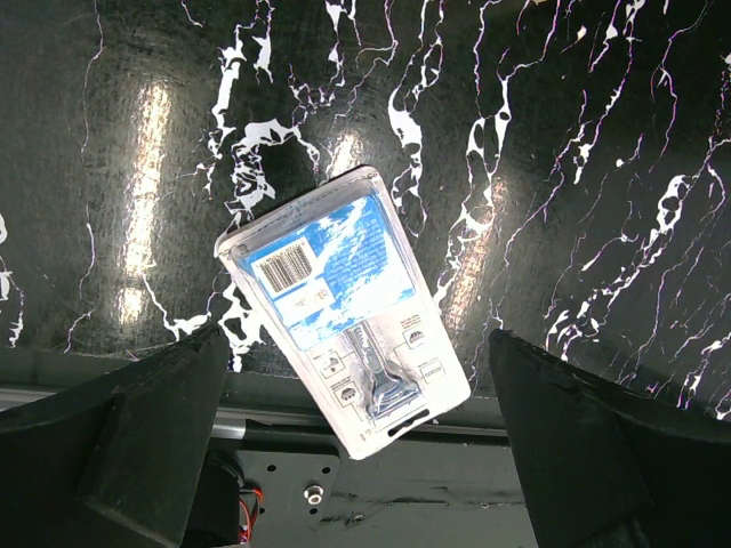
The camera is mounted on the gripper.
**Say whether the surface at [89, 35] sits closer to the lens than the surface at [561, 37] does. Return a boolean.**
True

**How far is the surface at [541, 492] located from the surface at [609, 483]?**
3.2 centimetres

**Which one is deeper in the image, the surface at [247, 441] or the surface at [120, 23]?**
The surface at [247, 441]

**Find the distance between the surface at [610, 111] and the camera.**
28.8 centimetres

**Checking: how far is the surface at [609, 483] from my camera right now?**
7.8 centimetres

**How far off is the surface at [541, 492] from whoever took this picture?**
10.6 centimetres

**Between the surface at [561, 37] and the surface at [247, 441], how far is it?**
32.9 centimetres

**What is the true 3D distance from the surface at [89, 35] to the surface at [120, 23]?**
1.5 centimetres

